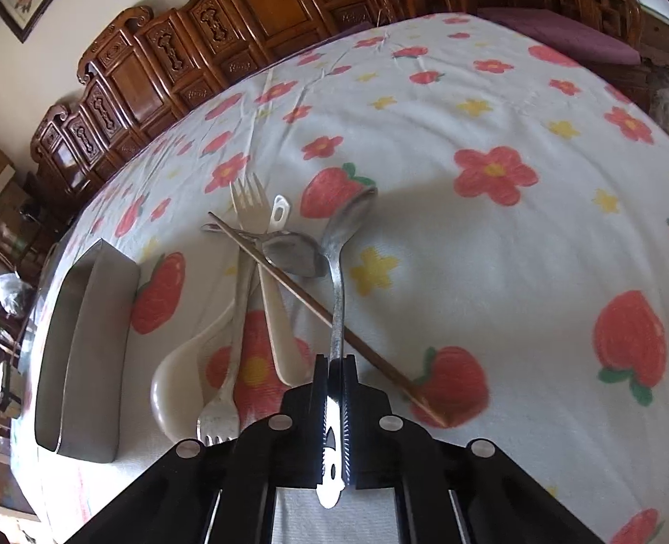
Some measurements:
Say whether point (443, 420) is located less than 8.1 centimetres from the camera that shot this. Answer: no
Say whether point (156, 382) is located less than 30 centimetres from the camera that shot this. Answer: yes
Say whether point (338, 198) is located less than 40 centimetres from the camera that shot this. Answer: yes
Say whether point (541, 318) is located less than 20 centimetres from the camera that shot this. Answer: yes
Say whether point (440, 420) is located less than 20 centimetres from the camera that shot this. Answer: yes
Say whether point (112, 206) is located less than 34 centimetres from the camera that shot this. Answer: no
